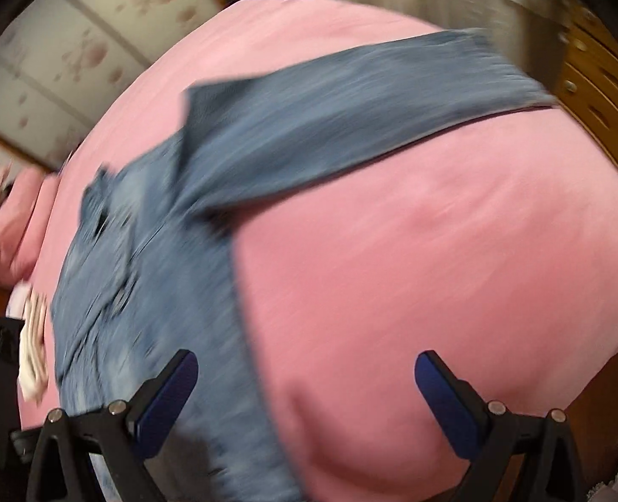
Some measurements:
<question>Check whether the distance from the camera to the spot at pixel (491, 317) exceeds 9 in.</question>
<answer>No</answer>
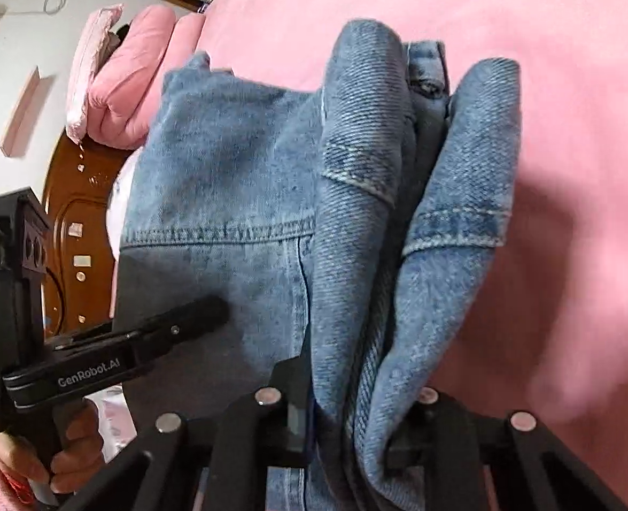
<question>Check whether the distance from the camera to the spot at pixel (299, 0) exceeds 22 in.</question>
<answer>No</answer>
